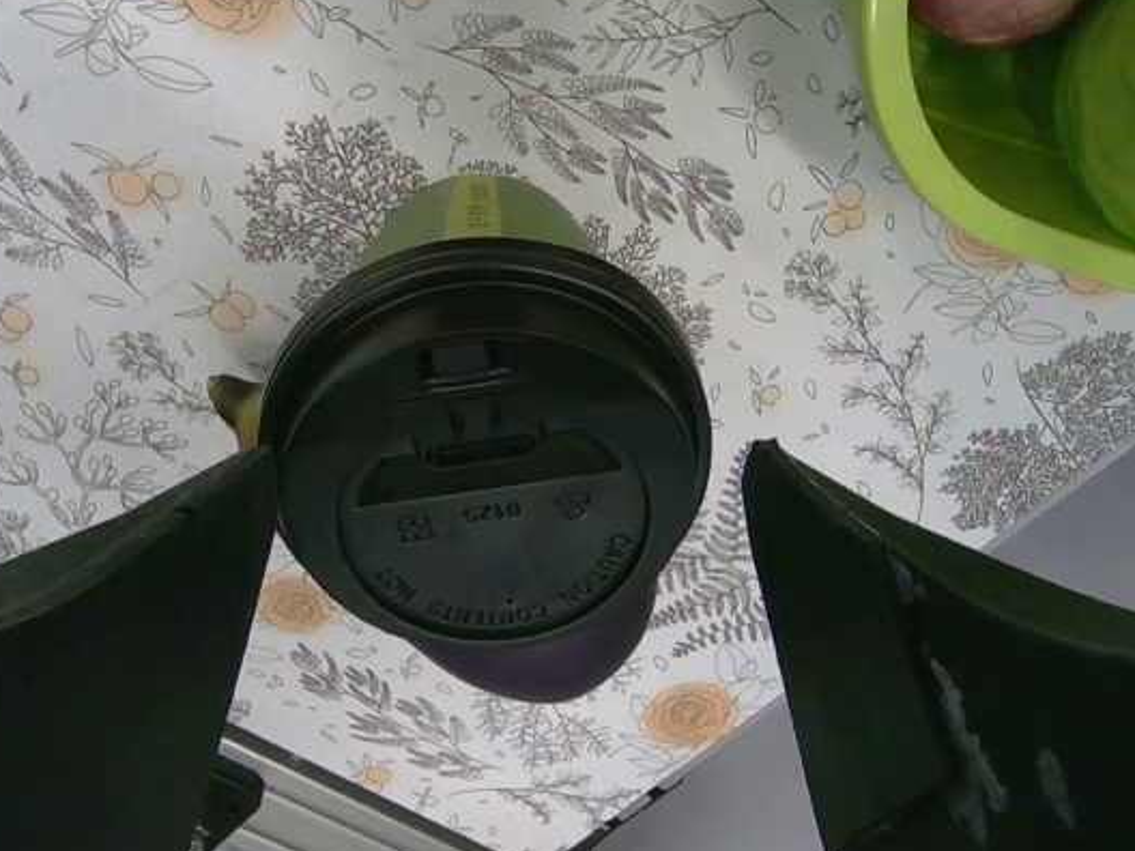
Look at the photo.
Let's figure out how wide the lid seen at (486, 417) is. Give it in meters. Format: JSON
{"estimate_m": 0.076}
At what distance from the camera does the lid seen at (486, 417) appear, in meters? Format: JSON
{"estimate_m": 0.144}
